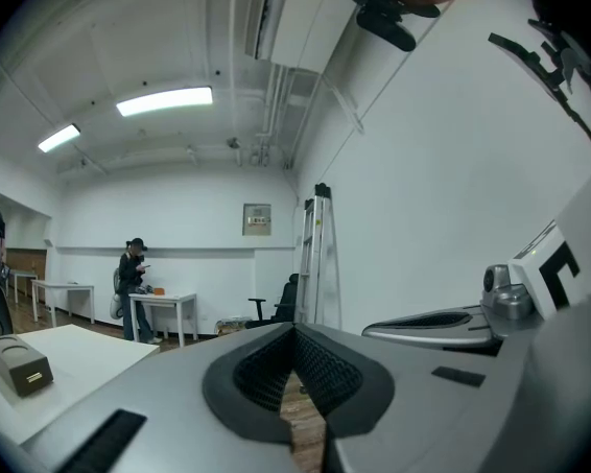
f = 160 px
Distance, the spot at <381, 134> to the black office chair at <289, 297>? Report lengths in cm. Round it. Around 199 cm, point to point.
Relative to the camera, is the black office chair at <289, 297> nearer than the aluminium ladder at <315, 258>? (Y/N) N
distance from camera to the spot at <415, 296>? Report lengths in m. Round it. Roughly 0.66 m from the viewpoint.
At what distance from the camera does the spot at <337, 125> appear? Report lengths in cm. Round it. I'd say 135 cm.
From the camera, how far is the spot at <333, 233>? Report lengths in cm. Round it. Maybe 153 cm.
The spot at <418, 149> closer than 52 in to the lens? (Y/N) Y
